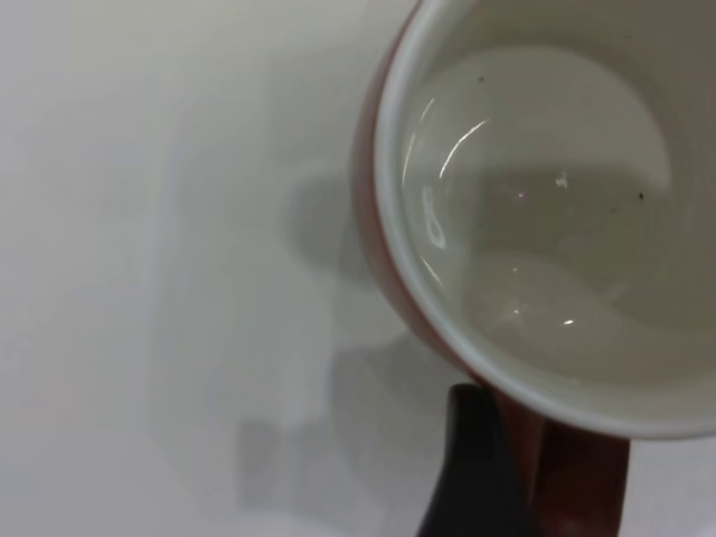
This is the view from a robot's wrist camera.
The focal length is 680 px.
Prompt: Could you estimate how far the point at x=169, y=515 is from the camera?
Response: 21.1cm

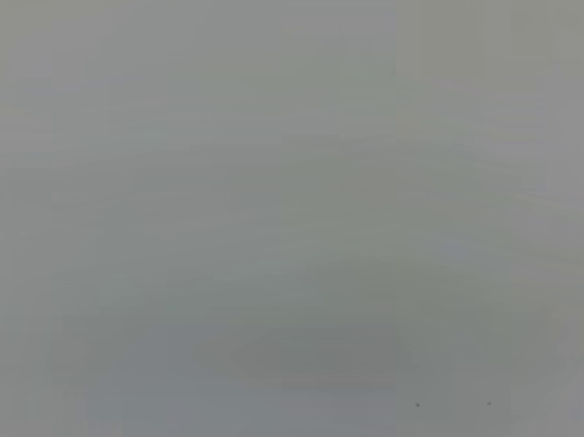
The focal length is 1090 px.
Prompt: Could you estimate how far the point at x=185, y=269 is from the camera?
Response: 52.2cm

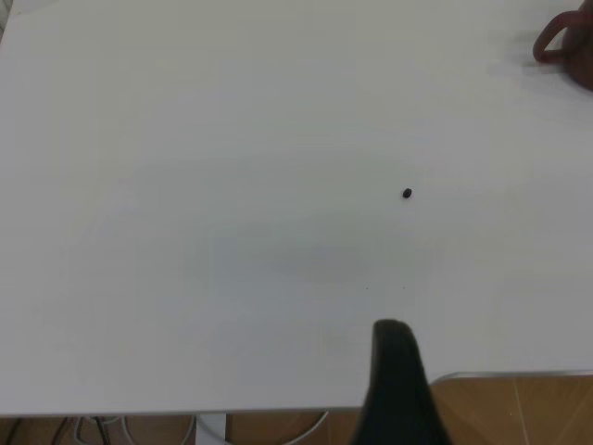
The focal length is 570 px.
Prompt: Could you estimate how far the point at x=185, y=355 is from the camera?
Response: 47.1cm

